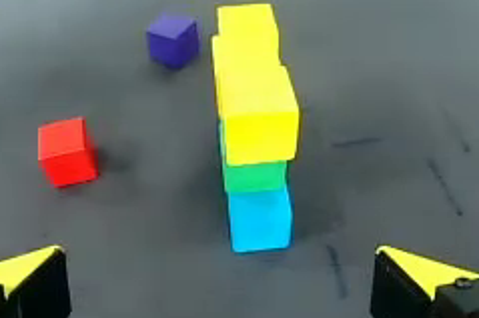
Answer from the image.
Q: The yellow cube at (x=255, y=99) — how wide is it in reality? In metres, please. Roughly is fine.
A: around 0.03 metres
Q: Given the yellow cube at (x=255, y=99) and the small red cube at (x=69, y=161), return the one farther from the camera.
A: the small red cube
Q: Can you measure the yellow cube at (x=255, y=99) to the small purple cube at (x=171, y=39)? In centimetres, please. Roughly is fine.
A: around 17 centimetres
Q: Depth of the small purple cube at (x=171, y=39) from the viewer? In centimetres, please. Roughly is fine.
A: around 32 centimetres
